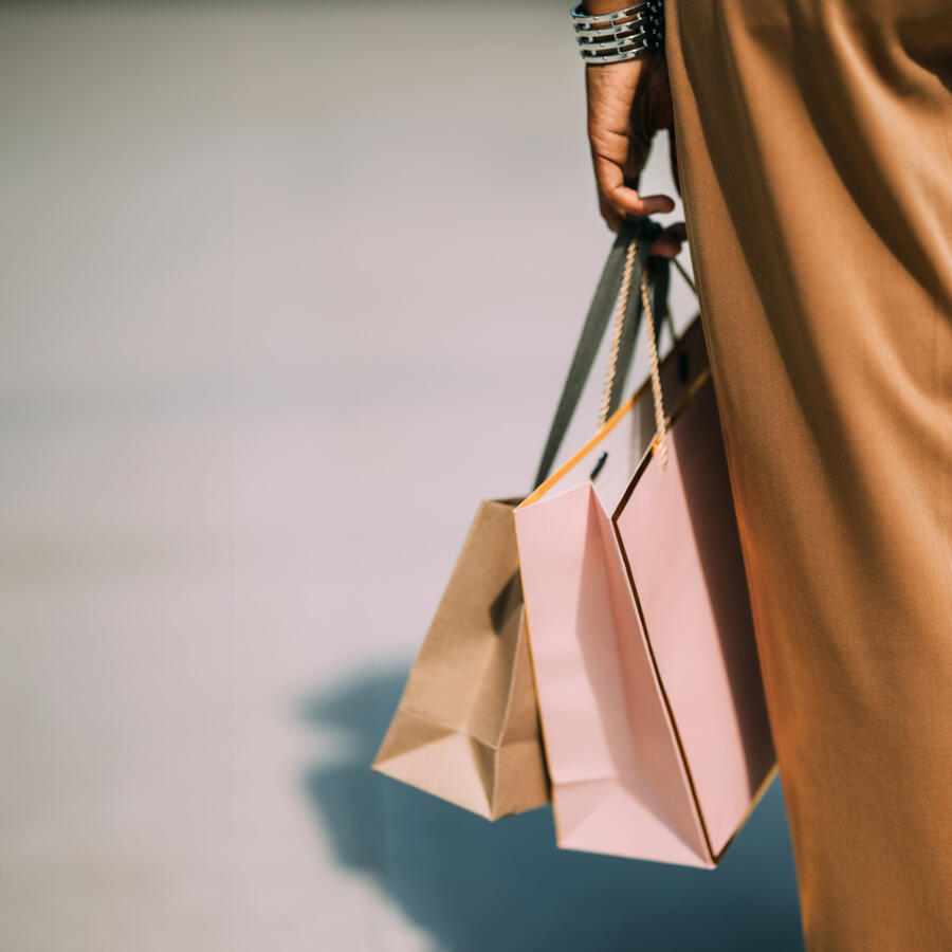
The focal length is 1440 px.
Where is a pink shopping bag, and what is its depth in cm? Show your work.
Position in the image: (646, 630)
Edges: (646, 322), (651, 859)
Size in the image = sqrt((651 - 646)^2 + (859 - 322)^2) = 537 px
Physical size ≈ 36.5 cm
Depth = focal length * physical size / size in the image = 1440 * 36.5 / 537 = 97.9 cm
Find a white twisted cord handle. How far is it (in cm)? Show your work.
Position in the image: (656, 378)
Edges: (643, 274), (664, 467)
Size in the image = sqrt((664 - 643)^2 + (467 - 274)^2) = 194 px
Physical size ≈ 12.9 cm
Depth = focal length * physical size / size in the image = 1440 * 12.9 / 194 = 95.8 cm
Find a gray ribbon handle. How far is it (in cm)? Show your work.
Position in the image: (599, 328)
Edges: (539, 484), (647, 218)
Size in the image = sqrt((647 - 539)^2 + (484 - 218)^2) = 287 px
Physical size ≈ 20.7 cm
Depth = focal length * physical size / size in the image = 1440 * 20.7 / 287 = 103.9 cm
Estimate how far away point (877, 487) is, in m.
0.837
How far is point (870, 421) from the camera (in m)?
0.835
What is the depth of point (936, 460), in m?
0.834
